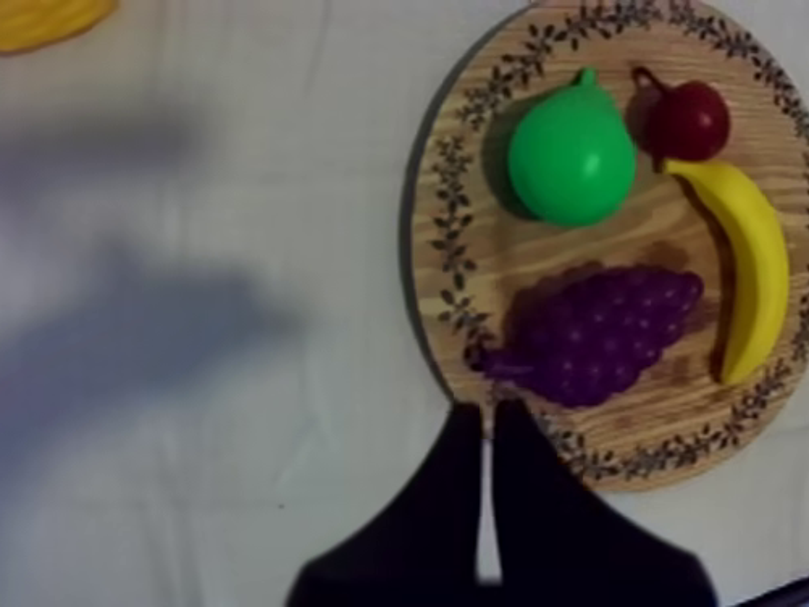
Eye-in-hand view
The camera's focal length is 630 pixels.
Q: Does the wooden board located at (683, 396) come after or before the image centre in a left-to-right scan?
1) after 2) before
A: 1
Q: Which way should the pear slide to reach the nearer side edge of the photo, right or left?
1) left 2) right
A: 2
